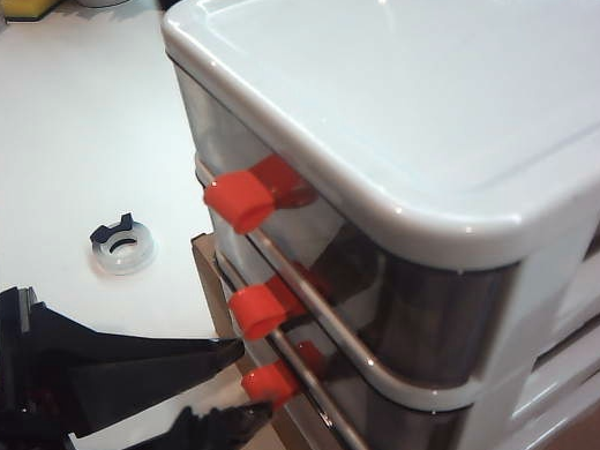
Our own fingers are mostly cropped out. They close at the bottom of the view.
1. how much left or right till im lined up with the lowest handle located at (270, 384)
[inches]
right 0.6 inches
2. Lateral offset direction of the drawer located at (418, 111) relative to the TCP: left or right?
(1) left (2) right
(2) right
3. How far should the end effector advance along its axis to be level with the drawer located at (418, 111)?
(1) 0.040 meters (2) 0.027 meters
(1) 0.040 meters
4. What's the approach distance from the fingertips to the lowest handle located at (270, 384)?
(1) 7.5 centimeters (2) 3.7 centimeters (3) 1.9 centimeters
(1) 7.5 centimeters
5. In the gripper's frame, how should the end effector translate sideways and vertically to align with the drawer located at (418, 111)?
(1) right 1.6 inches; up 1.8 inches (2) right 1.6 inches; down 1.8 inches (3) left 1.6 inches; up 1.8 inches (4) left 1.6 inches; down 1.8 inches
(1) right 1.6 inches; up 1.8 inches
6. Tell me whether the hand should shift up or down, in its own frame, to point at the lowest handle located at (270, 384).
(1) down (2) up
(1) down
